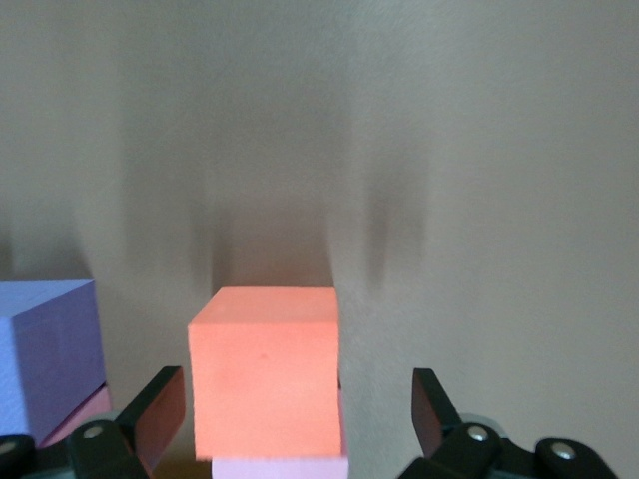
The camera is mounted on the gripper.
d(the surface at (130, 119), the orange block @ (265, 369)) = 14.7 cm
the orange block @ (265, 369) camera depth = 14.2 cm
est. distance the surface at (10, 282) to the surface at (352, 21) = 23.0 cm
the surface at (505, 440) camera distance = 10.4 cm
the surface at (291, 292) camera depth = 19.4 cm
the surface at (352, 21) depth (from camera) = 19.2 cm
